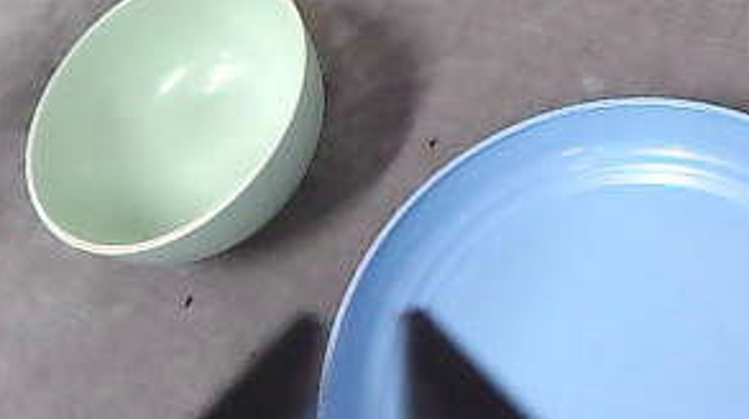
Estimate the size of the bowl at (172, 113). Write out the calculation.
Real size ≈ 13.4 cm
Opposite edges: (61, 242), (298, 6)
Size in pixels = √((298 - 61)² + (242 - 6)²) = 334 px
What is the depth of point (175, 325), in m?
0.47
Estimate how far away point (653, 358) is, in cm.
37.7
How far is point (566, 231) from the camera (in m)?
0.41
